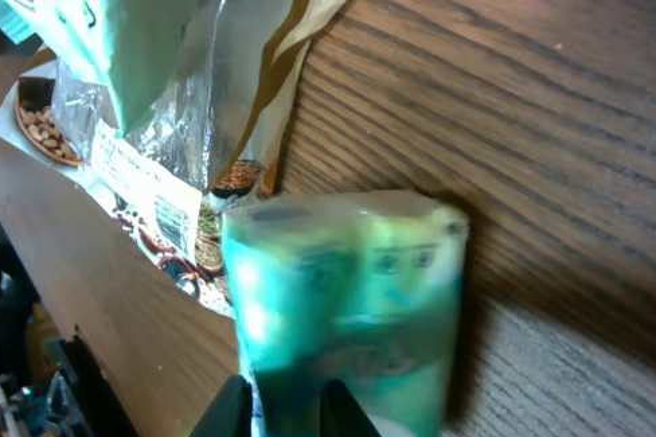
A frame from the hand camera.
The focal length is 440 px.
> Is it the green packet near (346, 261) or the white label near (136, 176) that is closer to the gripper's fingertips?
The green packet.
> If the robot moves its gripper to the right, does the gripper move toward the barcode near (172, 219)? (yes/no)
No.
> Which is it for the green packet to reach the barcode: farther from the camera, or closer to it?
Farther.
